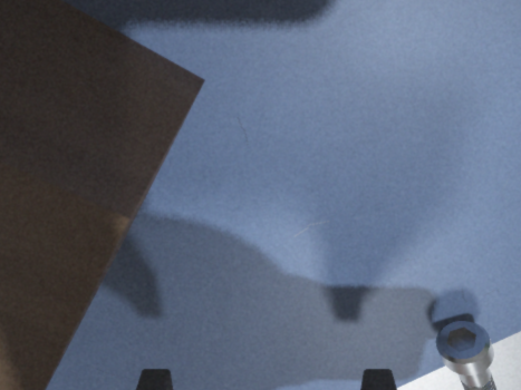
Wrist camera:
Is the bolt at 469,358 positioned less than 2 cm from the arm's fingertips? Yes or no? No.
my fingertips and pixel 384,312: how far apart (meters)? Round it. 0.03 m in a straight line.
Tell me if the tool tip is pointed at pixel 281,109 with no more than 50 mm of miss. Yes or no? No.
